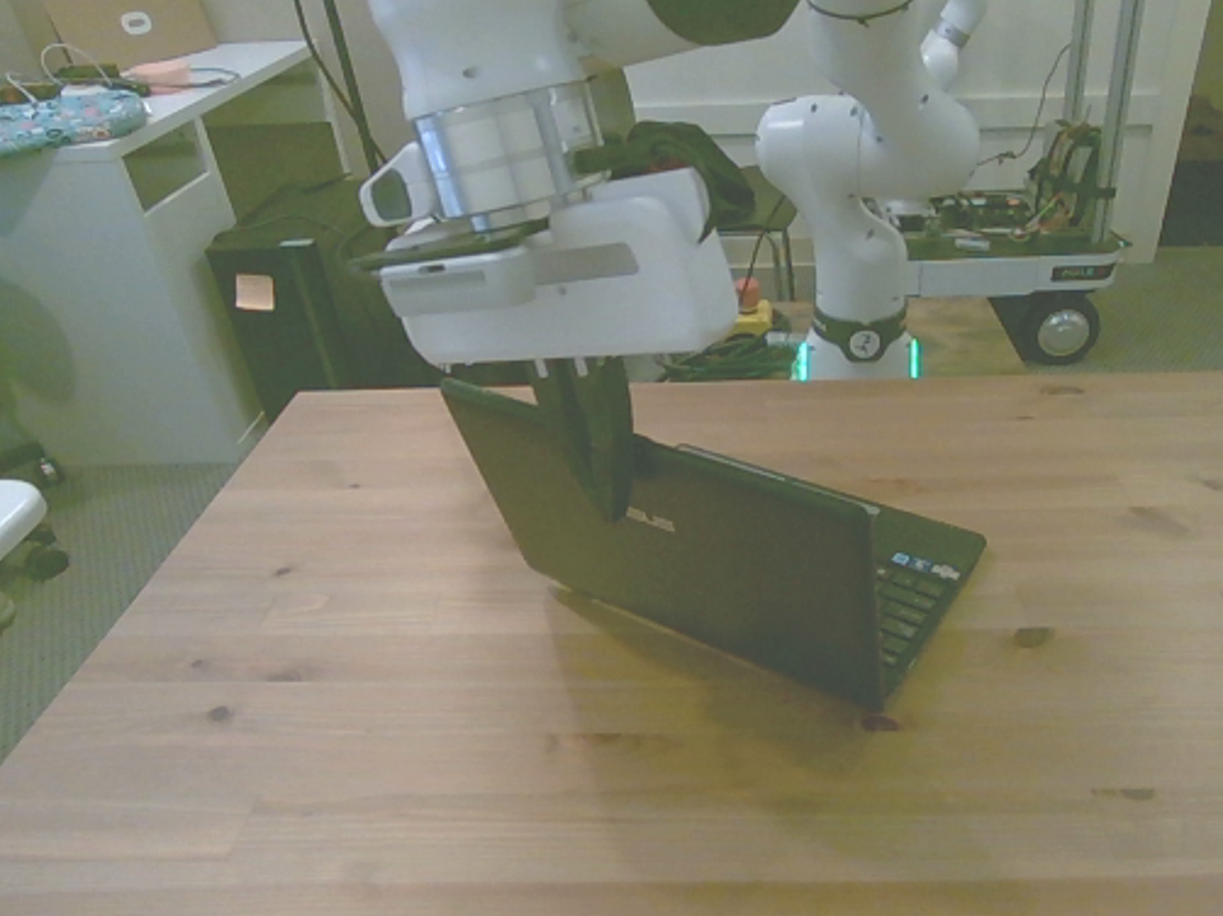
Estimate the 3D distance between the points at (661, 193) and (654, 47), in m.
0.105
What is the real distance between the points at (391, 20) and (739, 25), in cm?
15.3
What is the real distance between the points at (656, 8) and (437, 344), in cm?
20.7
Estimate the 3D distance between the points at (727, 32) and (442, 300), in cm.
19.7
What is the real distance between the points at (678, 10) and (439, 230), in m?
0.153
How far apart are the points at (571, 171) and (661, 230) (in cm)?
5.5
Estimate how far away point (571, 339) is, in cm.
46.4
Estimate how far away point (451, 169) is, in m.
0.421
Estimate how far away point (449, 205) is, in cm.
43.3
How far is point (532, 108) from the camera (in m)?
0.412
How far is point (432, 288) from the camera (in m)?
0.500
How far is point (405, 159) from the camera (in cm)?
44.1
